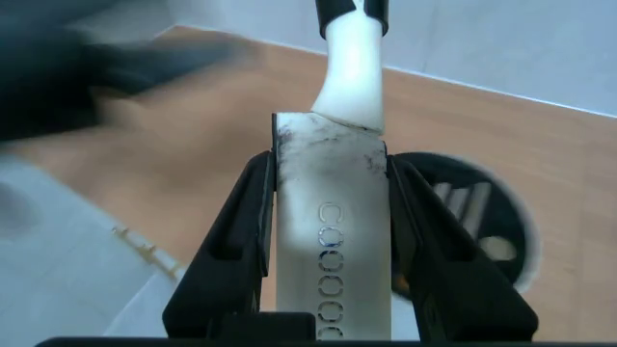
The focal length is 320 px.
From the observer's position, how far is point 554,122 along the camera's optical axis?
590mm

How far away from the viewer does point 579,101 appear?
0.573 metres

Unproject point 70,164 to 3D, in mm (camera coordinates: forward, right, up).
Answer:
(678, -507, 21)

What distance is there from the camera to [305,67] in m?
0.854

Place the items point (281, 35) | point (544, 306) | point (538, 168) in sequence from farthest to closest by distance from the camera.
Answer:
point (281, 35)
point (538, 168)
point (544, 306)

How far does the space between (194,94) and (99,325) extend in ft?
3.111

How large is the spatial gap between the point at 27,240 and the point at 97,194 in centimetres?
45.8

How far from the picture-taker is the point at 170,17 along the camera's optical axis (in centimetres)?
96.5

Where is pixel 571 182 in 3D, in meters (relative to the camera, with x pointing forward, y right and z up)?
(0.509, 0.434, -0.014)

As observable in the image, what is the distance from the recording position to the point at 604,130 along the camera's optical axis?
1.842ft

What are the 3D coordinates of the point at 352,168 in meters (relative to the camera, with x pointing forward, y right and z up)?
(0.124, 0.018, 0.002)

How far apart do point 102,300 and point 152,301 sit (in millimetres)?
226

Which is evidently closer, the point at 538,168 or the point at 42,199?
the point at 538,168

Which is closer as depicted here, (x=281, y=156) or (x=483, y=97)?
(x=281, y=156)

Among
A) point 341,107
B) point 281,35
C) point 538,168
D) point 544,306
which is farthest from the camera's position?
point 281,35

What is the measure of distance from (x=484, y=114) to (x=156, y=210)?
0.661 m

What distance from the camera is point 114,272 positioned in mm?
1117

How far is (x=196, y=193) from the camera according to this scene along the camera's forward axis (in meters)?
0.575

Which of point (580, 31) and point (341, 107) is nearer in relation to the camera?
point (341, 107)

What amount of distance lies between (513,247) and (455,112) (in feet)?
1.608

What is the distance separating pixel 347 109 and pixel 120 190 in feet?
1.988

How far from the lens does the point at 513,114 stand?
62.0 cm

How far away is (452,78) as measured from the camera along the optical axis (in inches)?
26.50
